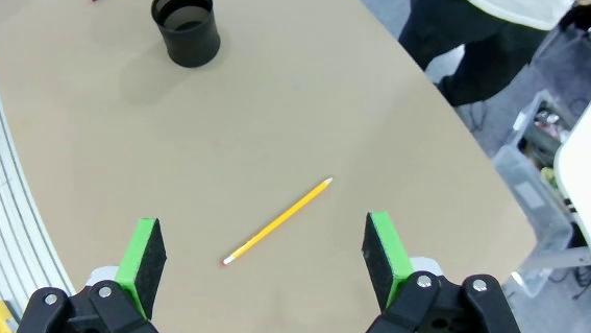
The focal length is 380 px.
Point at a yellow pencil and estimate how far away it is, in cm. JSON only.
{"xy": [323, 185], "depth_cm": 48.5}
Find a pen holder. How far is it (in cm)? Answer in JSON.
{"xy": [181, 8], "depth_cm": 52.6}
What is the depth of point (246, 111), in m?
0.528
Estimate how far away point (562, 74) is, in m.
1.585
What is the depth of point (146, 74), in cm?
55.0
